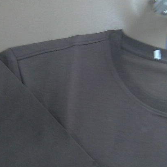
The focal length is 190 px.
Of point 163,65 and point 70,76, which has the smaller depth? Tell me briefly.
Going with point 70,76.
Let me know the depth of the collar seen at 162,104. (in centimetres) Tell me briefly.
It's about 27.2 centimetres away.
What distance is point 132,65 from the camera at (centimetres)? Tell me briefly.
That's 27.5 centimetres.
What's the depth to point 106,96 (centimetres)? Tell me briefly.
That's 25.1 centimetres.
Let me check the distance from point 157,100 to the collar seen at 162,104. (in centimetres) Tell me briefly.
Somewhere around 1.0 centimetres.
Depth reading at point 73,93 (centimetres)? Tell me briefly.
Maybe 24.0 centimetres.
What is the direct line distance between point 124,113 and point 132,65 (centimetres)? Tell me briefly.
Looks like 7.1 centimetres.
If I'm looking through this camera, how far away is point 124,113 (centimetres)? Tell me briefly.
The camera is 25.3 centimetres from point 124,113.
